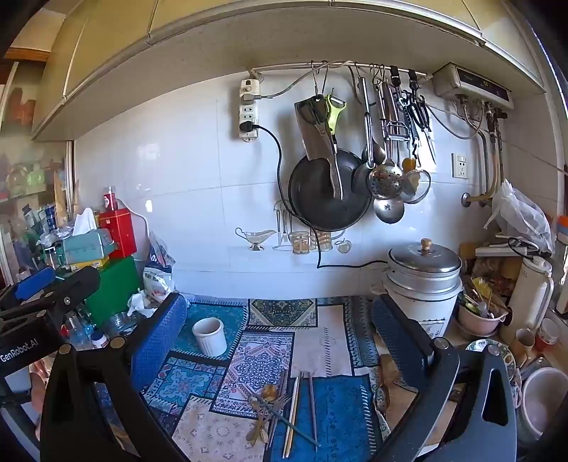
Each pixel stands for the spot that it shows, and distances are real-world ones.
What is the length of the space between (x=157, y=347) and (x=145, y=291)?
2.789 feet

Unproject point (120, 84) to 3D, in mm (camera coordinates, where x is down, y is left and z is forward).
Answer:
(-465, 486, 418)

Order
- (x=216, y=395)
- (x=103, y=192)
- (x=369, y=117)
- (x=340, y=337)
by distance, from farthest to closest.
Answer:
(x=103, y=192) → (x=340, y=337) → (x=369, y=117) → (x=216, y=395)

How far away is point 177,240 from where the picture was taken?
74.9 centimetres

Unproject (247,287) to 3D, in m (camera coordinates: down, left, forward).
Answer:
(0.185, 0.106, 0.760)

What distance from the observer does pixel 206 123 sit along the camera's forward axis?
0.626m

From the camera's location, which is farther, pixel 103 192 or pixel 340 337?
pixel 103 192

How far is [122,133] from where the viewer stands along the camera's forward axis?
665mm

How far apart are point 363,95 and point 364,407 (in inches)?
30.23

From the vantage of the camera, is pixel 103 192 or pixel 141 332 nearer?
pixel 141 332

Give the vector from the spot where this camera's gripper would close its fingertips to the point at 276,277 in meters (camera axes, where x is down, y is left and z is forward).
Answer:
(0.106, 0.006, 0.606)

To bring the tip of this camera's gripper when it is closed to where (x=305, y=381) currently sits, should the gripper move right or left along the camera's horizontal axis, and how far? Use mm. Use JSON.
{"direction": "right", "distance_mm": 69}

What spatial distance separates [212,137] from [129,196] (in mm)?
435

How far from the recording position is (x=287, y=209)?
2.201 feet

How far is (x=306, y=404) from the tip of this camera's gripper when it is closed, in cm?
44.4

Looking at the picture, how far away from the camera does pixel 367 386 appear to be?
41.3 cm

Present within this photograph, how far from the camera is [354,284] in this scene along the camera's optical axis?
0.706 m

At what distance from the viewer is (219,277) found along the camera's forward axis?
0.765 metres

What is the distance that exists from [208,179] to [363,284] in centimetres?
63.2

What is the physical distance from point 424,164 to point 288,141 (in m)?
0.413

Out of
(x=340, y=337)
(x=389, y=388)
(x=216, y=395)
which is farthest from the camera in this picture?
(x=340, y=337)

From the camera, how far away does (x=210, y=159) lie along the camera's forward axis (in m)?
0.658

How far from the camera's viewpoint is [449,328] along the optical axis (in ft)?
1.667

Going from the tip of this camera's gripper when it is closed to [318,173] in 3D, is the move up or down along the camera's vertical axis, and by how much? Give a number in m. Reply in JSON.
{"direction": "up", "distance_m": 0.196}

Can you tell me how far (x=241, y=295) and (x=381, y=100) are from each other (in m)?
0.781

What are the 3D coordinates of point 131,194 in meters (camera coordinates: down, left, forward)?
(-0.162, 0.590, 0.728)
